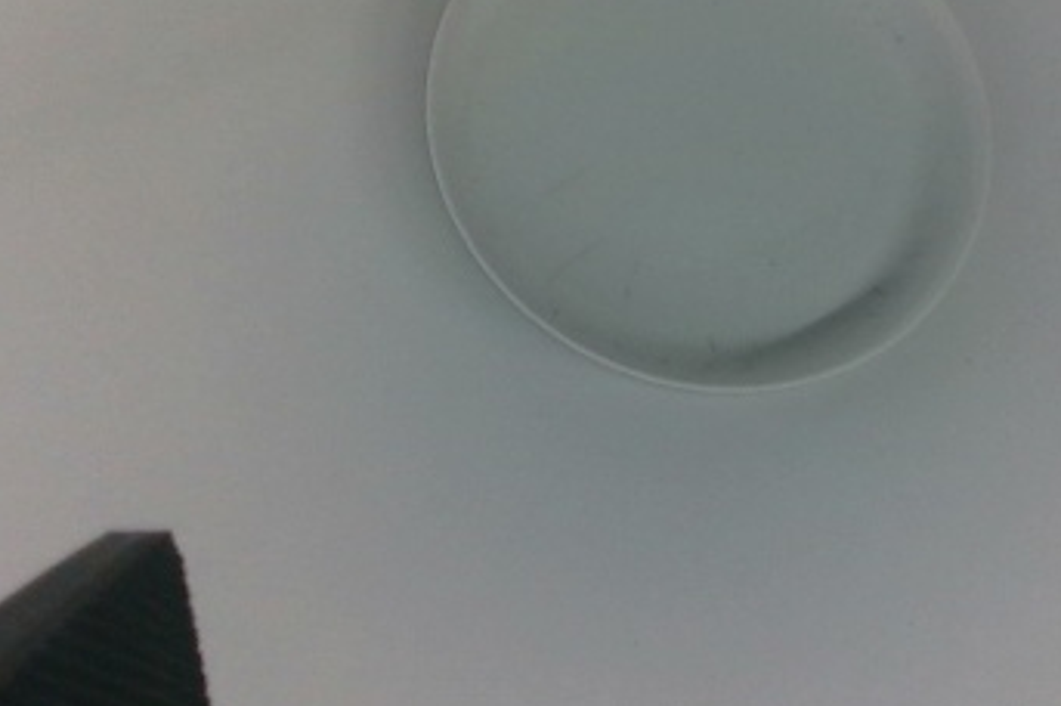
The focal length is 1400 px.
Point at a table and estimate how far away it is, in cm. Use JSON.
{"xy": [97, 239], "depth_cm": 42.4}
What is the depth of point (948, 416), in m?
0.461
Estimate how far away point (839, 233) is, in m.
0.473
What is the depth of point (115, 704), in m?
0.104
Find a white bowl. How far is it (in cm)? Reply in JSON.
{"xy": [706, 119], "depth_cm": 47.9}
